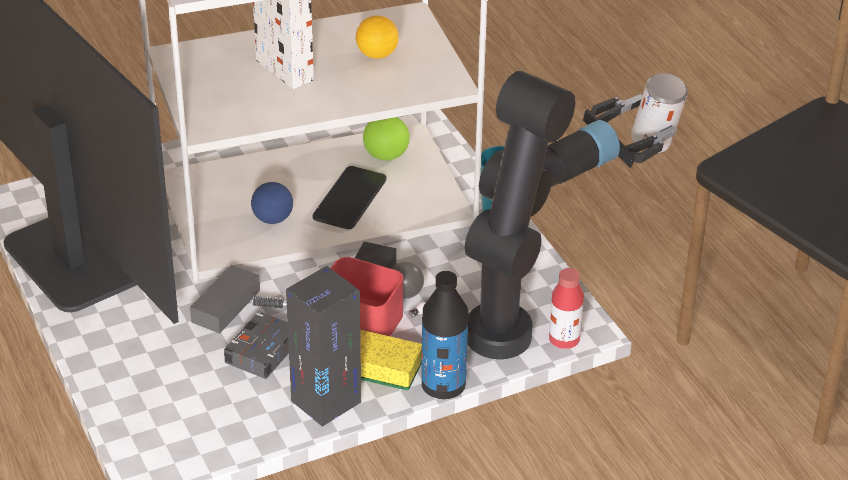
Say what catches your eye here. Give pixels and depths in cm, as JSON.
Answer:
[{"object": "box", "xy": [259, 345], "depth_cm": 272.5}]

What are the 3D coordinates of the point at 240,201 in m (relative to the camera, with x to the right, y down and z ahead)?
(-0.296, -0.062, 3.007)

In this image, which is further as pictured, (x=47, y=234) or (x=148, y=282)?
(x=47, y=234)

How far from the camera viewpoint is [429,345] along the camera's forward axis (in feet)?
8.621

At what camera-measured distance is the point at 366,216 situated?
9.780 feet

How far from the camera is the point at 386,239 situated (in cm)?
295.1

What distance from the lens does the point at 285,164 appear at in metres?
3.084

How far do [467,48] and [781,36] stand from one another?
0.830 metres

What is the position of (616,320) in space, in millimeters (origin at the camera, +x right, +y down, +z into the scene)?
(416, 174, 4031)

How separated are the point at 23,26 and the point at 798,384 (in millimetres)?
1899

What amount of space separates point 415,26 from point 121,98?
24.67 inches

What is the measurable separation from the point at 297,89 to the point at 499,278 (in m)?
0.443

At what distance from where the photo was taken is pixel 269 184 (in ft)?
9.628

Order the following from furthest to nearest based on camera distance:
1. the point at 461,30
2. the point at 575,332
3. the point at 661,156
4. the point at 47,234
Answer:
the point at 461,30 > the point at 661,156 > the point at 47,234 > the point at 575,332

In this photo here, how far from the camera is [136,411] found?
2.657 meters

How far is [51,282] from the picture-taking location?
285.6 centimetres

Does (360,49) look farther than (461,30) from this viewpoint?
No

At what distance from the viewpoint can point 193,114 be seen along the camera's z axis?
9.114 ft
